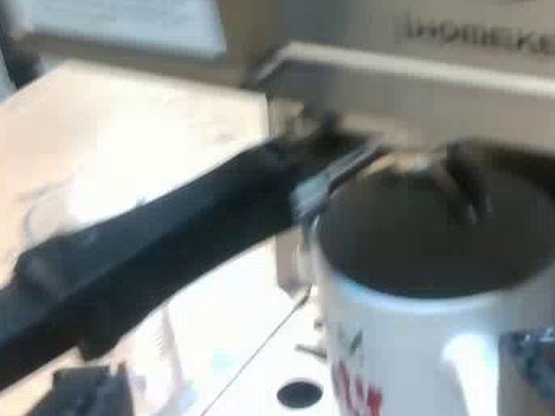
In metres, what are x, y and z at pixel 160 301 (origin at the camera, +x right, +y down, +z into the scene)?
(-0.030, 0.024, 0.256)

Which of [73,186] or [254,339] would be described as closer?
[254,339]

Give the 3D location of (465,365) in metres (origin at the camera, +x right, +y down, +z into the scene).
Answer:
(0.055, 0.046, 0.287)

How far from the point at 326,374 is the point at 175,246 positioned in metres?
0.167

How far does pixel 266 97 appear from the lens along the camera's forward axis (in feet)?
0.820

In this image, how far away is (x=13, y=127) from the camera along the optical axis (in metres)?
0.727

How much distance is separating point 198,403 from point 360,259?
0.128 metres

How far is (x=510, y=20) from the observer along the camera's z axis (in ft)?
0.649

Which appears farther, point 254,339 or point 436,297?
point 254,339

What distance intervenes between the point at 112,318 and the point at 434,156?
11.1 centimetres

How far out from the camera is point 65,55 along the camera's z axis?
0.921 feet

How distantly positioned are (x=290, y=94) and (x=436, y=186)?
0.082 meters

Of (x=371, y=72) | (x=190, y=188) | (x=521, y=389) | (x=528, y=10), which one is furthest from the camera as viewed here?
(x=190, y=188)

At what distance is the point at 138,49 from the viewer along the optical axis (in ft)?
0.863

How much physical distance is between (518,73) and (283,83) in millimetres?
62

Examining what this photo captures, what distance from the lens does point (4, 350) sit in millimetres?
235

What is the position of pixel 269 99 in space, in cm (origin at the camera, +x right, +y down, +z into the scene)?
(-0.2, -2.7, 24.9)

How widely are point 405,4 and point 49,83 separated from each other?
1.996 ft

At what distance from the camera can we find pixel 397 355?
29.6cm

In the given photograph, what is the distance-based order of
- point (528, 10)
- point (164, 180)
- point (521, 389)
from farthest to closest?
point (164, 180), point (528, 10), point (521, 389)

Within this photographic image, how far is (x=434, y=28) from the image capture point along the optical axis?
20.9 cm

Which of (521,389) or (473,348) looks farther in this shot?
(473,348)

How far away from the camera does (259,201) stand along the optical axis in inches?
10.39
